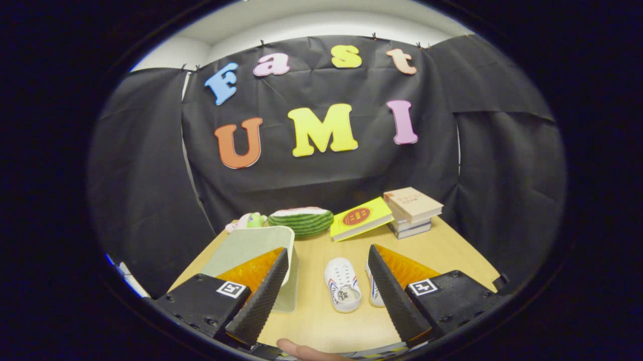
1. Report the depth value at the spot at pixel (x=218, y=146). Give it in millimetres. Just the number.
833
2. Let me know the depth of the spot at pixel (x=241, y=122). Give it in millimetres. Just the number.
797
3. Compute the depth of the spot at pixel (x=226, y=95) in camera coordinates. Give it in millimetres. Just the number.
741
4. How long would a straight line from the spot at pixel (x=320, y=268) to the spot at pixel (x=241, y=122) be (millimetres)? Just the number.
949
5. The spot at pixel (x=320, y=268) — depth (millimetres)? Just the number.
502
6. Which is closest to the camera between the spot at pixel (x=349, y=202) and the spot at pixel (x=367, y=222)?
spot at pixel (x=367, y=222)
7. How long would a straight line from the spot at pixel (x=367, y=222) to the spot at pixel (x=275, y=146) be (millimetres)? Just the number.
642
